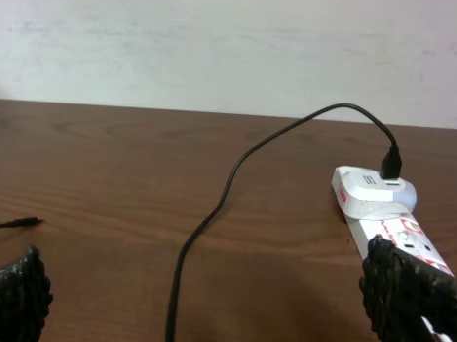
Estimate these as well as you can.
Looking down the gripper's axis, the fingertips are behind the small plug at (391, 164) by 0.228 m.
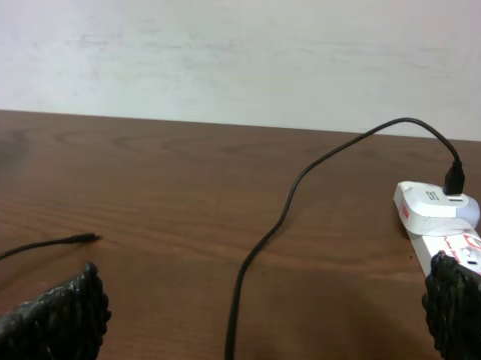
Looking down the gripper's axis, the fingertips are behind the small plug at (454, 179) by 0.228 m.
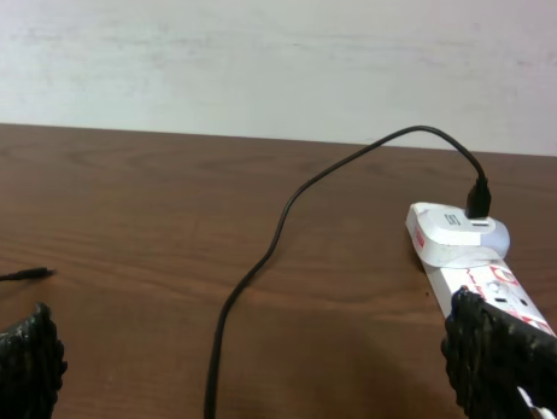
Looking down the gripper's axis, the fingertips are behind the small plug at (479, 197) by 0.230 m.
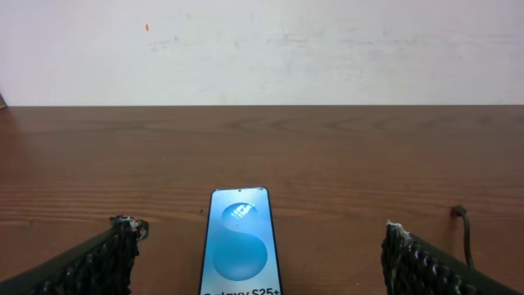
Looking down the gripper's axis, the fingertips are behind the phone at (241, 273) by 0.104 m.
